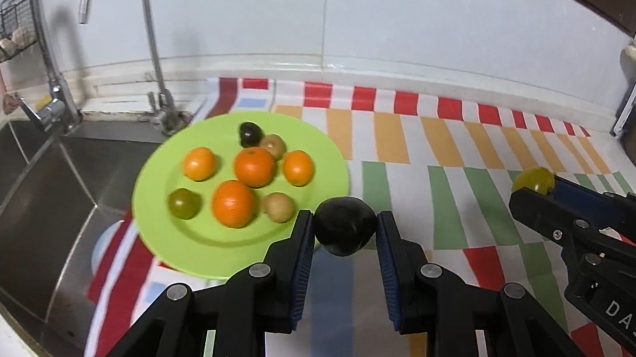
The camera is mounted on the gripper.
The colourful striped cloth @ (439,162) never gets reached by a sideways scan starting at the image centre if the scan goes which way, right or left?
left

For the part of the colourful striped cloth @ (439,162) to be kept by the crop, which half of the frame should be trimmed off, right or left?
left

